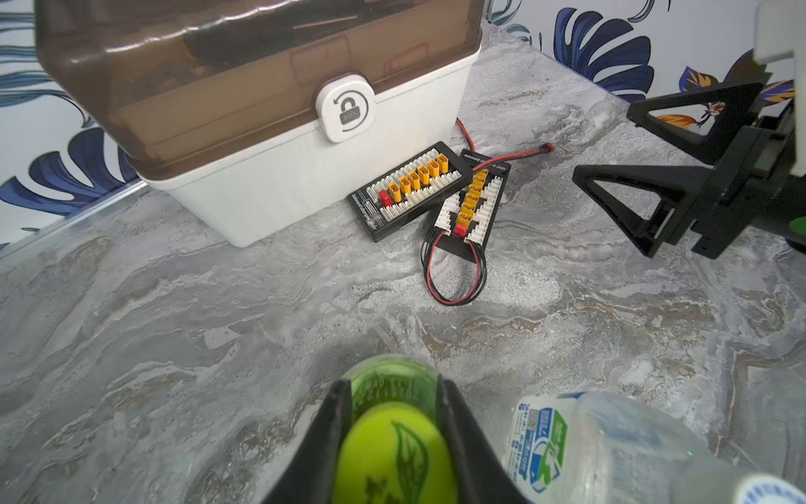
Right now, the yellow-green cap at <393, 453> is 1.2 in from the gripper tips.
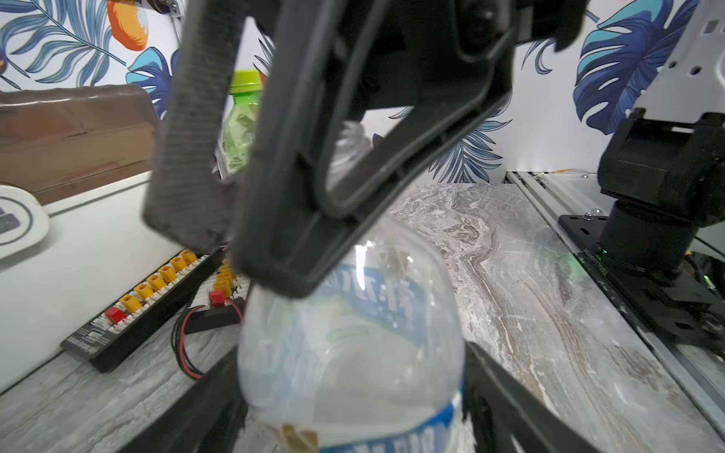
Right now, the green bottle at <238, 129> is 8.5 in from the gripper tips.
